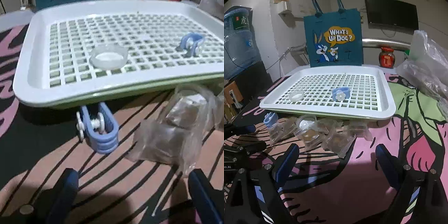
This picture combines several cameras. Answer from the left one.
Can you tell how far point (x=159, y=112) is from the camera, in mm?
173 millimetres
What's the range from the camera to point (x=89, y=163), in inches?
5.5 inches
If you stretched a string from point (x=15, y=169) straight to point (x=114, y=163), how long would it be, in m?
0.079 metres
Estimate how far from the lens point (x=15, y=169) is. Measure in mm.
134 millimetres
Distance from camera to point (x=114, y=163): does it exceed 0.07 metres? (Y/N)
Y
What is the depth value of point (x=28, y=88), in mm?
144 millimetres
